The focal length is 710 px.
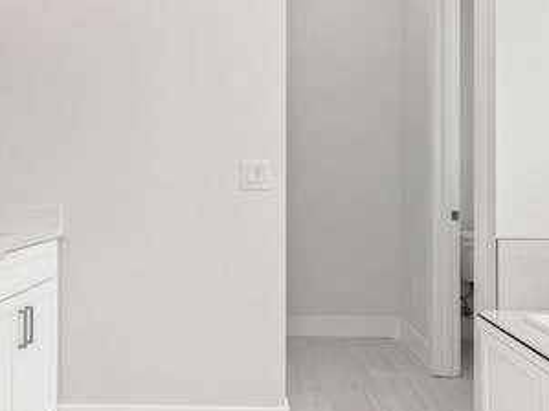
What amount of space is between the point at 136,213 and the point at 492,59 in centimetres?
146

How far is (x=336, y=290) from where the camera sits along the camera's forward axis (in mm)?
4624

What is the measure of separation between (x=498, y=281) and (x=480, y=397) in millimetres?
468

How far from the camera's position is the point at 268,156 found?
270 cm

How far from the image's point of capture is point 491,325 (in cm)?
257

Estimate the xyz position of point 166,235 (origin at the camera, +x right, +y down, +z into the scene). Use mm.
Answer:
(-417, 114, 2718)

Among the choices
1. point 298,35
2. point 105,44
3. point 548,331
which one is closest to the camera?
point 548,331

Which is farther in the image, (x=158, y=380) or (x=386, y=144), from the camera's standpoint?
(x=386, y=144)

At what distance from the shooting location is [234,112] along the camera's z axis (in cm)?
270

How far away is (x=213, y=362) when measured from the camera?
2.74 meters

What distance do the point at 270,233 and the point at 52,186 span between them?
0.86 metres

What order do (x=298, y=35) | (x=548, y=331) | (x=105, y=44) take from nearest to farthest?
(x=548, y=331), (x=105, y=44), (x=298, y=35)

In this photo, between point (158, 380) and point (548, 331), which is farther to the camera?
point (158, 380)

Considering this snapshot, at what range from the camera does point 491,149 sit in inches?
107

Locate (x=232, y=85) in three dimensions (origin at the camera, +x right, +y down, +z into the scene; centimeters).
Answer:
(-16, -46, 269)

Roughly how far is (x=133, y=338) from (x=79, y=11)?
50.0 inches

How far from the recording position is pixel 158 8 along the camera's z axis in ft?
8.76

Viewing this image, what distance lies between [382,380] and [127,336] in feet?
4.81

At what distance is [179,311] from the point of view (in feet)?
8.96

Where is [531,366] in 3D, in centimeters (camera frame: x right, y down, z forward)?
(77, 48, 223)

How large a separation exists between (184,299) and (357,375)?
1355mm

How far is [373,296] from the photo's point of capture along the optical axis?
4.62m

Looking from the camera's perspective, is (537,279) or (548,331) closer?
(548,331)
